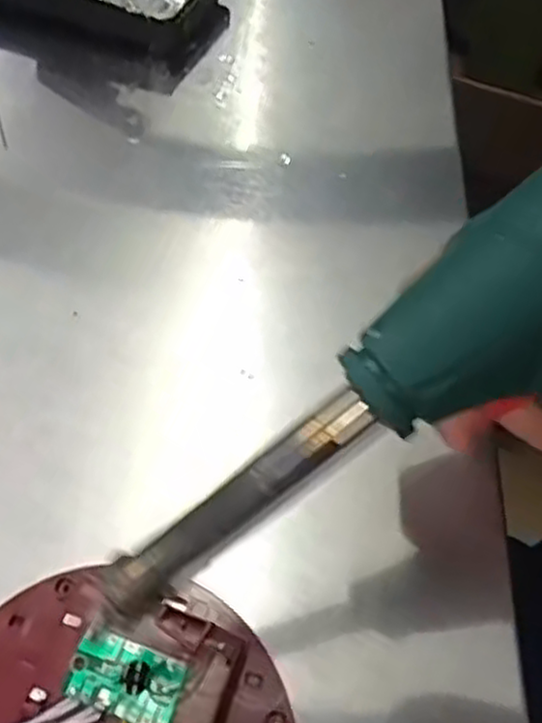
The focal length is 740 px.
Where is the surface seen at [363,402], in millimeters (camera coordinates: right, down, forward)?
(22, 9, 179)

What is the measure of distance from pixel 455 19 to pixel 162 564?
3.435 feet

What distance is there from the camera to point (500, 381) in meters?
0.181

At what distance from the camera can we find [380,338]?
180 mm

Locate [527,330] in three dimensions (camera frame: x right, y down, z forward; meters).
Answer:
(0.058, -0.007, 0.173)

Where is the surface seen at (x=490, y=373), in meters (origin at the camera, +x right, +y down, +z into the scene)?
(0.051, 0.003, 0.178)

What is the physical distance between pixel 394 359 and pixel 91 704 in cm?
14.4

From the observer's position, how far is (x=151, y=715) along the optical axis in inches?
9.11

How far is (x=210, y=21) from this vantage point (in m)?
0.445

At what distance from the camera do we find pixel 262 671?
25.7cm

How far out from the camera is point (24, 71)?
20.52 inches

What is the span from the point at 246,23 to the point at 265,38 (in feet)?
0.067

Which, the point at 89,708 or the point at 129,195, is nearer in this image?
the point at 89,708

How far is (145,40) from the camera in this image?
0.423 metres

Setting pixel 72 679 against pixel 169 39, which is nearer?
pixel 72 679

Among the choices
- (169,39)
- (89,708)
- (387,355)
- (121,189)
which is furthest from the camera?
(121,189)

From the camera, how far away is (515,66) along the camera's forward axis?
117.0cm

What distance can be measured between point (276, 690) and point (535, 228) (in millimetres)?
172

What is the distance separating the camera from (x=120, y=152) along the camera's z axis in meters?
0.567

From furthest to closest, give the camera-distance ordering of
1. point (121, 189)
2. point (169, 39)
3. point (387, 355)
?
1. point (121, 189)
2. point (169, 39)
3. point (387, 355)

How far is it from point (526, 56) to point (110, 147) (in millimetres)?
843

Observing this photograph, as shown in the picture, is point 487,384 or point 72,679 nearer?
point 487,384

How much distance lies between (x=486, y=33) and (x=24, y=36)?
82.7cm
